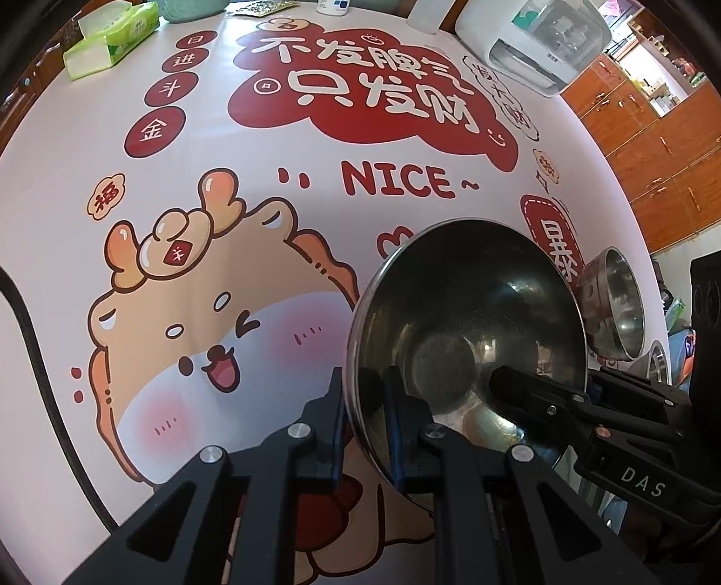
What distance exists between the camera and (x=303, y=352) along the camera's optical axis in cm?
14.9

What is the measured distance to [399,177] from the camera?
20.5 centimetres

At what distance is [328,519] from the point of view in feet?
0.403

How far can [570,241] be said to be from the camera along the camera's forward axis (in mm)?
261

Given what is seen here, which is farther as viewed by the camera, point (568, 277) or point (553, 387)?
point (568, 277)

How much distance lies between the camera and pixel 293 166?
0.182 meters

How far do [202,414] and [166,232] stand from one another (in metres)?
0.109

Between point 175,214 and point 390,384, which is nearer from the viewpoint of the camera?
point 390,384

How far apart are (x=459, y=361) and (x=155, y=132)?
276 millimetres

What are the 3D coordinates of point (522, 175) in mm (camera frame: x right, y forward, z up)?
(180, 265, 133)

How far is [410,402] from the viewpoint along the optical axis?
9.1 cm

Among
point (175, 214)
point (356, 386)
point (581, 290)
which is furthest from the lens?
point (581, 290)

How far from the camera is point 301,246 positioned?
6.55 inches

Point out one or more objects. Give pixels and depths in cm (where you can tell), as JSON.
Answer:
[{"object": "steel bowl", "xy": [470, 324], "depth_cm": 14.6}, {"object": "printed tablecloth", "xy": [317, 212], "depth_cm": 17.6}, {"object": "green tissue box", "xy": [116, 35]}, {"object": "white appliance", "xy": [535, 35]}]

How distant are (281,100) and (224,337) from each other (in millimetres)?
200

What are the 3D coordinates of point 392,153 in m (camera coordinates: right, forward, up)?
(0.026, 0.212, 0.113)

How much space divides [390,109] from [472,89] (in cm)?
18.4

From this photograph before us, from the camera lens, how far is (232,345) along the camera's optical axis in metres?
0.139
